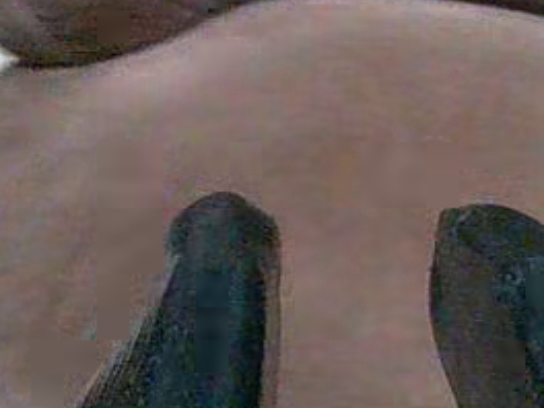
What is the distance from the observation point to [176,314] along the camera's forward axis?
0.238 ft

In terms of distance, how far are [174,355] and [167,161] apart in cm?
50.2

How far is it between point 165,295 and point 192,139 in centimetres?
51.0

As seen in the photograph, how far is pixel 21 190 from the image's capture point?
0.58 metres

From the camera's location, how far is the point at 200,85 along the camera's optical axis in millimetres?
634

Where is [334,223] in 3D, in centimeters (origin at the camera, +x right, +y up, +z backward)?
(3.9, -1.2, -51.0)

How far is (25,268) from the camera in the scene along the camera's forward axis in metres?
0.53

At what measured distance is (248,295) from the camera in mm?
74

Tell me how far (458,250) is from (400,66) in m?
0.56

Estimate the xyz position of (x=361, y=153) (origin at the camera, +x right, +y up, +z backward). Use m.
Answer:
(0.060, 0.033, -0.553)

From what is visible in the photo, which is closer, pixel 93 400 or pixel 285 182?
pixel 93 400

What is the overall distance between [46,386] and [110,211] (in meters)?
0.12

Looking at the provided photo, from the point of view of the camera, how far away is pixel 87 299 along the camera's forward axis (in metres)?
0.51

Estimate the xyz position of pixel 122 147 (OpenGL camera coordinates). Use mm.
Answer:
(-104, 39, -584)

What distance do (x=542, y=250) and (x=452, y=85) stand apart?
0.55m

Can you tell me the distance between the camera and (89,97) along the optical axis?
64.9 cm

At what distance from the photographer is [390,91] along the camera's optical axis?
1.980 ft

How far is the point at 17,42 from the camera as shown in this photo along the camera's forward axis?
67.7cm
